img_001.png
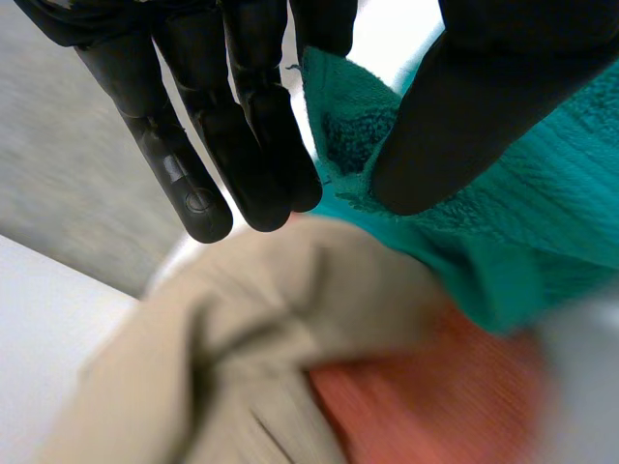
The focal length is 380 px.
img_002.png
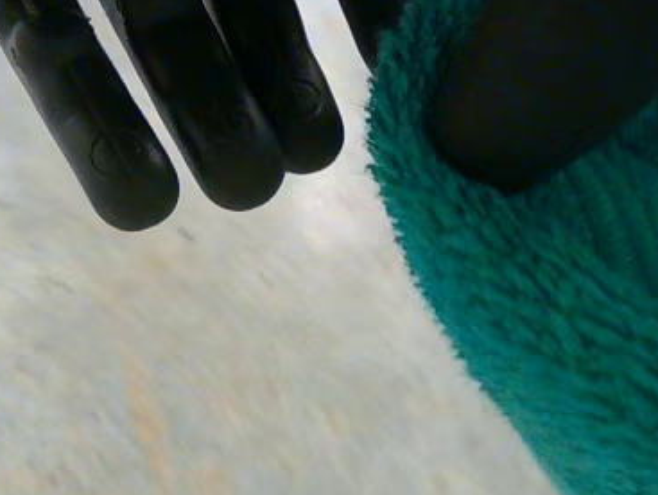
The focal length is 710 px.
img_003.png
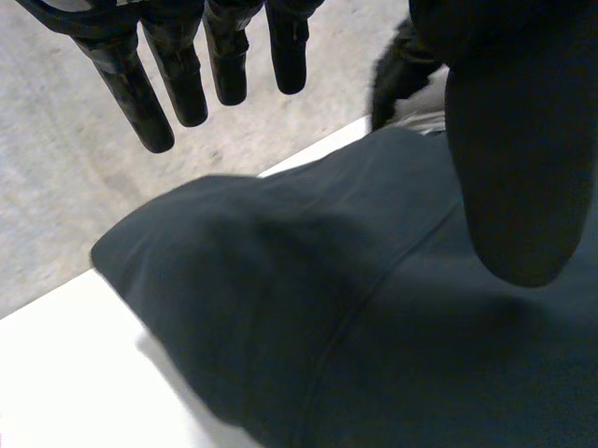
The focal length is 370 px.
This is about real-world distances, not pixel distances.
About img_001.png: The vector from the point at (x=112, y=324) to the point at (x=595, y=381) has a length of 591 millimeters.
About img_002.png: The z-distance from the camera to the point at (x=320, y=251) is 596 millimeters.
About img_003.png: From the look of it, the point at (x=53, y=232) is 568 millimeters from the camera.
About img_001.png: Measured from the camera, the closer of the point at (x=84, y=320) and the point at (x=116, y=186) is the point at (x=84, y=320).
